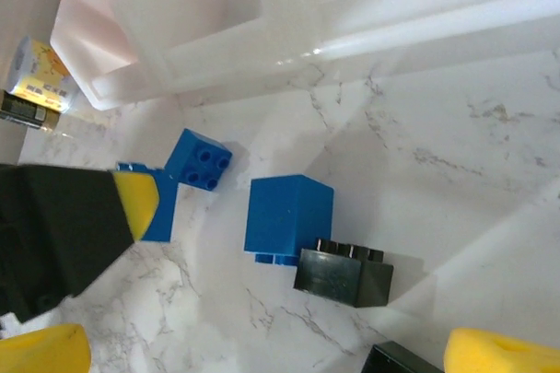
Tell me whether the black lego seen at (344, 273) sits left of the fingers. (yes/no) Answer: no
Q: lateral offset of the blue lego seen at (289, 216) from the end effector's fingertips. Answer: right 0.010 m
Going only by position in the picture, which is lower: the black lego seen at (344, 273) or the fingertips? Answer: the fingertips
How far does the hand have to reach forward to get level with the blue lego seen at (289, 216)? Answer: ~0.082 m
